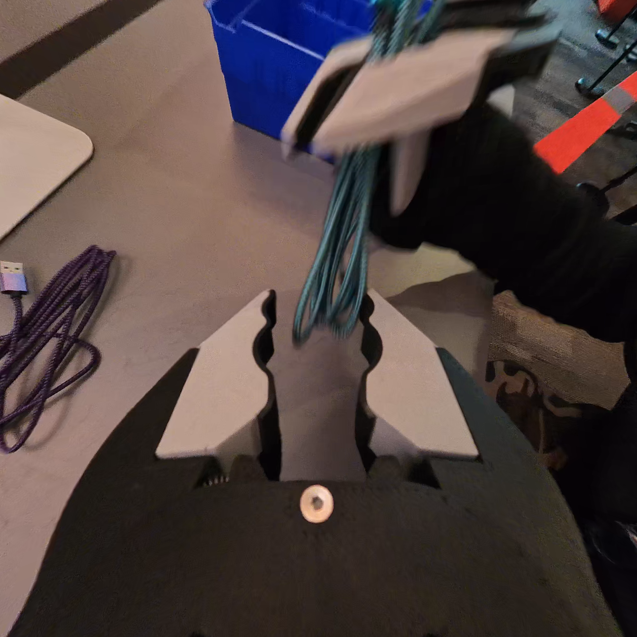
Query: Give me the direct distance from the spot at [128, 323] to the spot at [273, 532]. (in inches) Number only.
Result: 9.7
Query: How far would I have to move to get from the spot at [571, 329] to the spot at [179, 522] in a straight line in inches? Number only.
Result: 68.8
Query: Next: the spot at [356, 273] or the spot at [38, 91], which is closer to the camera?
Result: spot at [356, 273]
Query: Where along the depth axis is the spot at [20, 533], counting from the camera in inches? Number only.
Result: 6.9
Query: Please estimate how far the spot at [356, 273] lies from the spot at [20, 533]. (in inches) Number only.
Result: 10.7
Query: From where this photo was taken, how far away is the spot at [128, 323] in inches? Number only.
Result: 9.1
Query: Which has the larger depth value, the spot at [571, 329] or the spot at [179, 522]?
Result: spot at [571, 329]
